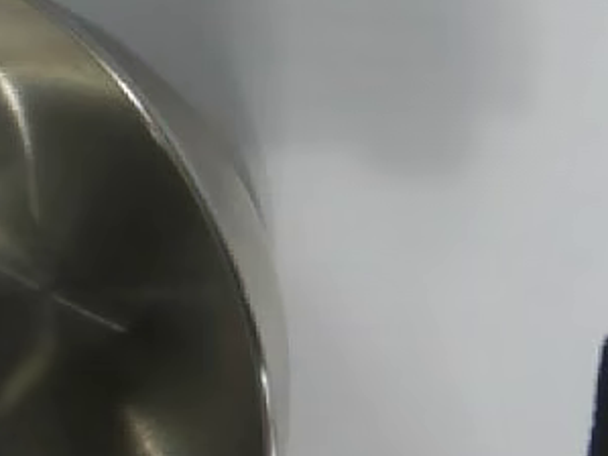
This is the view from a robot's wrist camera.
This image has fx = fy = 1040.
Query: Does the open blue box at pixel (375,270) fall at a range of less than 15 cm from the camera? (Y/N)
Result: I don't see the open blue box anywhere in the frame.
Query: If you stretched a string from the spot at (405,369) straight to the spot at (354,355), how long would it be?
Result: 1.4 cm
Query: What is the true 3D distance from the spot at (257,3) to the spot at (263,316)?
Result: 11.4 cm
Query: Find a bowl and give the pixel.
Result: (19,318)
